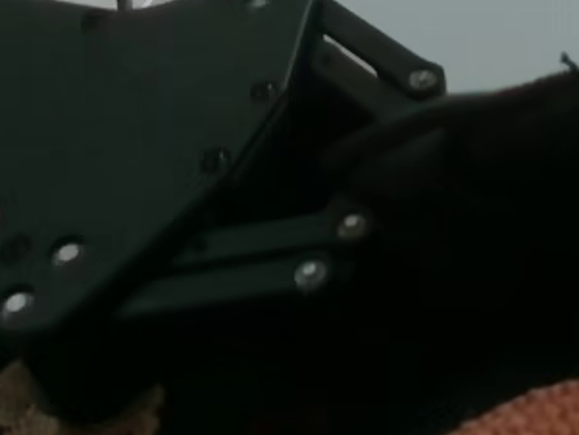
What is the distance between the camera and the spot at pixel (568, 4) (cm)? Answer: around 75.9 centimeters
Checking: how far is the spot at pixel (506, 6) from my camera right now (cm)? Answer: around 78.0 centimeters
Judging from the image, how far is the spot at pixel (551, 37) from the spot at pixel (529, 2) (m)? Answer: around 0.036 meters
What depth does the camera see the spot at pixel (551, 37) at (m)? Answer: around 0.752 meters
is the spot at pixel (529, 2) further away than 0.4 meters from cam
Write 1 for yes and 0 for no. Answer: 1
